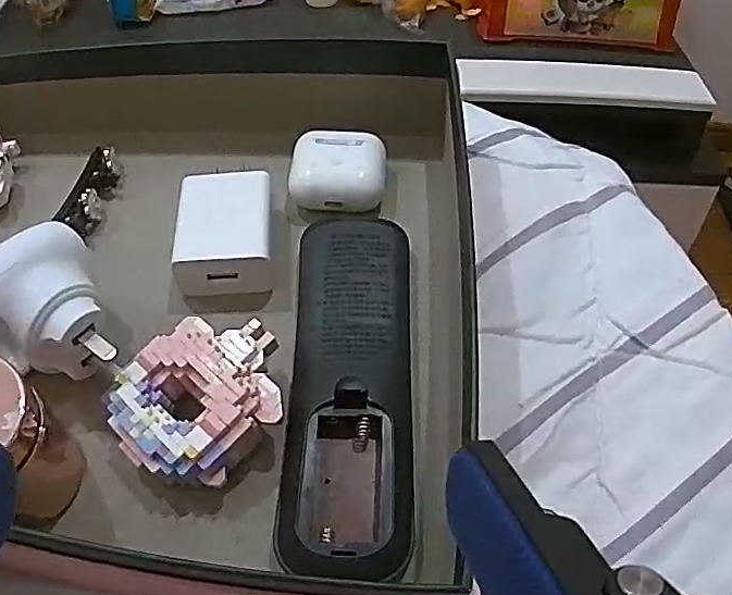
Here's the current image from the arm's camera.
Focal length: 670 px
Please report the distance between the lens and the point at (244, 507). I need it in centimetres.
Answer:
21.9
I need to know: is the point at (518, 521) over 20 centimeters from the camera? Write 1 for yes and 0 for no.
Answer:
0
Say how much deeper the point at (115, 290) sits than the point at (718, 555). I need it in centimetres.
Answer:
6.5
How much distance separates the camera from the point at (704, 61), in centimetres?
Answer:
122.3
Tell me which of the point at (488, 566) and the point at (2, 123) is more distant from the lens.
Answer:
point at (2, 123)
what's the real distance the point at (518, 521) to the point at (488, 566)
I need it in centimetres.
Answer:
1.1
